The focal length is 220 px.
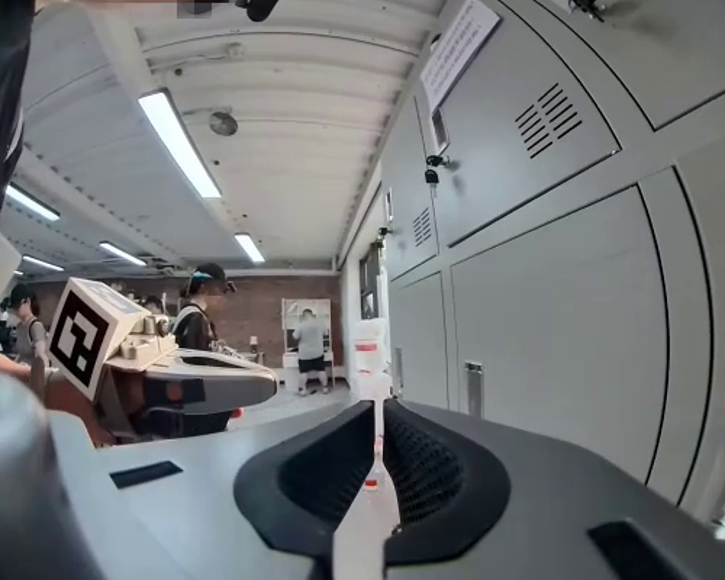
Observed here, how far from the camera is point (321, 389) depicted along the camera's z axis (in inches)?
158.93

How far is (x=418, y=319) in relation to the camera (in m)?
0.446

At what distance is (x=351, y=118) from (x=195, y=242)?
12.011 feet

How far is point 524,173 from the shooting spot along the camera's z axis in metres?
0.183

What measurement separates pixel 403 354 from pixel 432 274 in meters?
0.231

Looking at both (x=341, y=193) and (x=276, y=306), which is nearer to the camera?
(x=341, y=193)

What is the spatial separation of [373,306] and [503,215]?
3359 mm

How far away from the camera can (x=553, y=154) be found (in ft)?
0.477

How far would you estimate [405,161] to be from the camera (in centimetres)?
50.1

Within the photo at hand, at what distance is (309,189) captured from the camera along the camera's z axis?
2523 mm

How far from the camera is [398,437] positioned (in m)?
0.089

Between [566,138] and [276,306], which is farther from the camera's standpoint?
[276,306]

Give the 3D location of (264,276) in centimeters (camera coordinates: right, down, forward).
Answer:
(-202.9, -28.4, 440.6)

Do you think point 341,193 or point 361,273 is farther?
point 361,273

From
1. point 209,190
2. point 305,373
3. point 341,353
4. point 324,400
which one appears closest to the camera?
point 209,190

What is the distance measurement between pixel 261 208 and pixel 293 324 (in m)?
2.372

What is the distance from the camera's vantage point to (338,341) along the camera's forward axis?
4574 mm

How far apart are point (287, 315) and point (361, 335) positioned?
114.29 inches

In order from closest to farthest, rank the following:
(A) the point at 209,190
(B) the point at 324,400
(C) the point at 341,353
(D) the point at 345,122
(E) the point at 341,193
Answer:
(D) the point at 345,122 → (A) the point at 209,190 → (E) the point at 341,193 → (B) the point at 324,400 → (C) the point at 341,353

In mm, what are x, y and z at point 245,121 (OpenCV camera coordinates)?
(-989, -1376, 1456)

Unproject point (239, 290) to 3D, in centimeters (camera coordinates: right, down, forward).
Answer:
(-252.6, 1.3, 428.5)

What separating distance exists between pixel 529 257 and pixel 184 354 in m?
0.354

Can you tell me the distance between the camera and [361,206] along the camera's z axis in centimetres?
266.5
